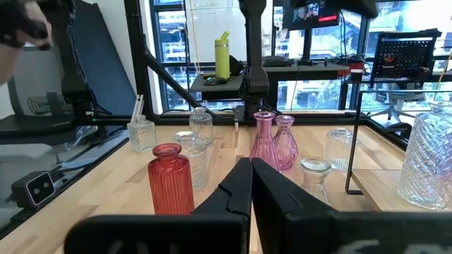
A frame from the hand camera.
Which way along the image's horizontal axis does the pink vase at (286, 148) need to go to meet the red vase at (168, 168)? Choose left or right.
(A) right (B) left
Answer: B
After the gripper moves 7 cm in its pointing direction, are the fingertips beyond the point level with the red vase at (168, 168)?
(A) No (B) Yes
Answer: A
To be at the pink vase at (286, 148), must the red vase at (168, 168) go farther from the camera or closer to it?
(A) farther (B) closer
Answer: A
